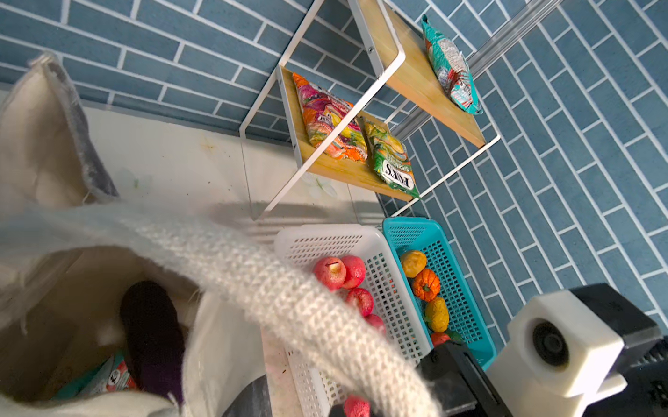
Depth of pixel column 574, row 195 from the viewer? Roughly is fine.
0.62 metres
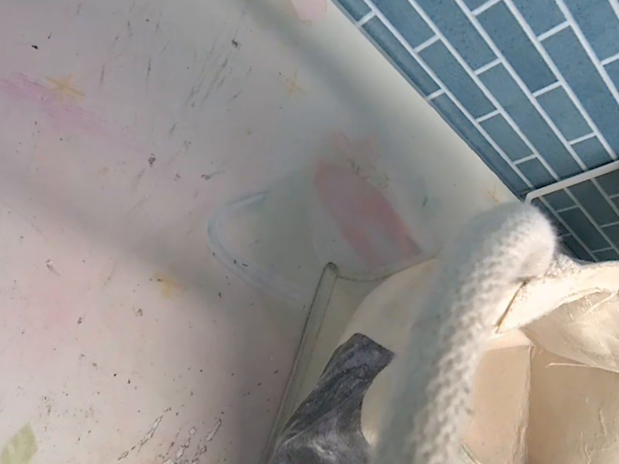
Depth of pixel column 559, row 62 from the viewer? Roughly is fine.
0.58 metres
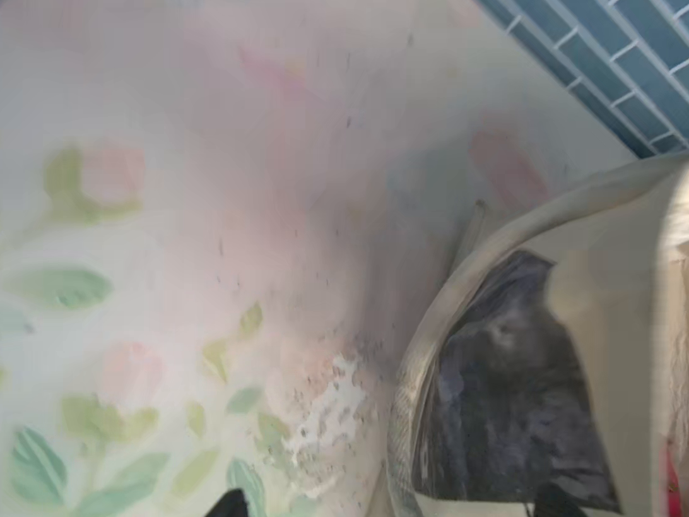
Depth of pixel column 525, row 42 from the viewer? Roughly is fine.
0.57 metres
